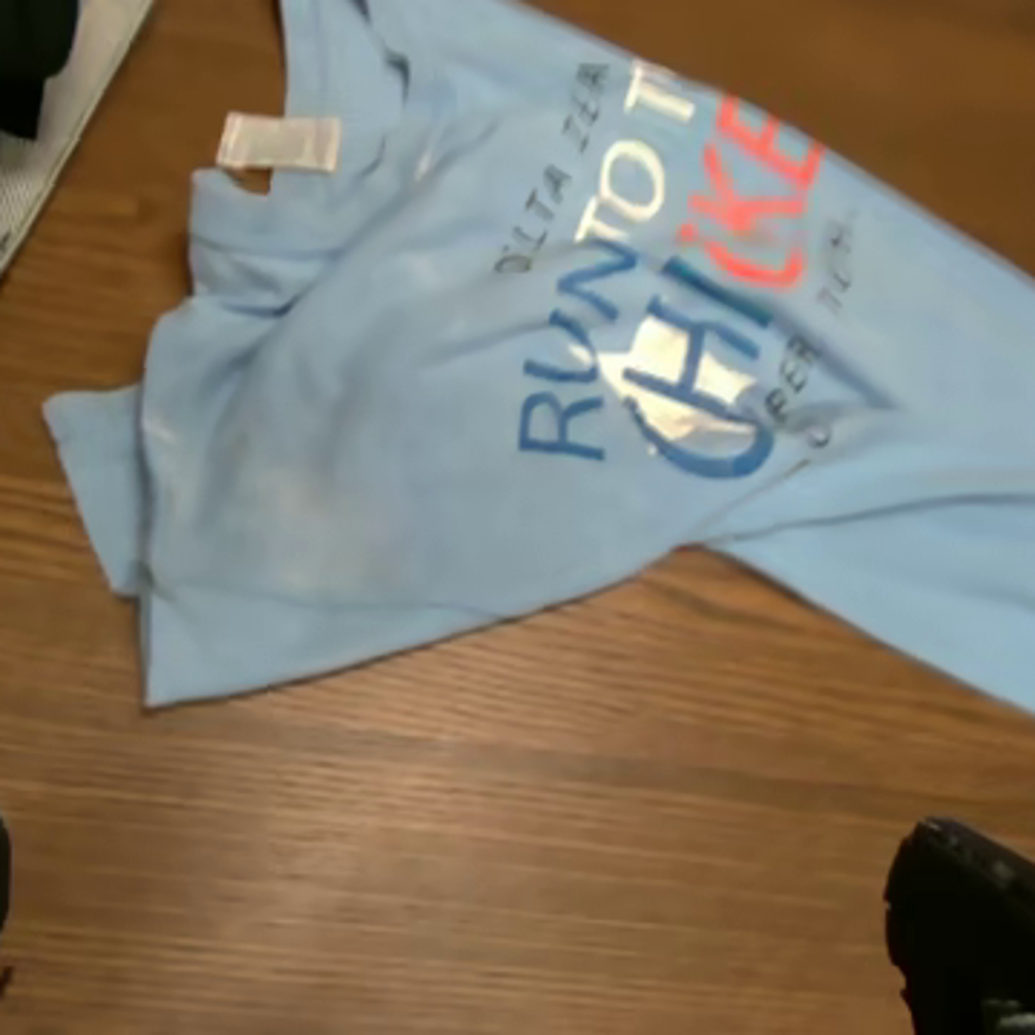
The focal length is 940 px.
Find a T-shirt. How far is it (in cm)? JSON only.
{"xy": [570, 343], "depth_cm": 36.3}
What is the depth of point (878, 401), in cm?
41.4
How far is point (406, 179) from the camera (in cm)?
37.6
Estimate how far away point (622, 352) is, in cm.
37.4
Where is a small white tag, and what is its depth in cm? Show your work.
Position in the image: (263, 142)
Edges: (223, 140), (337, 144)
Size in the image = sqrt((337 - 223)**2 + (144 - 140)**2) = 114 px
Real size ~ 4.7 cm
Depth = focal length * real size / size in the image = 940 * 4.7 / 114 = 38.8 cm
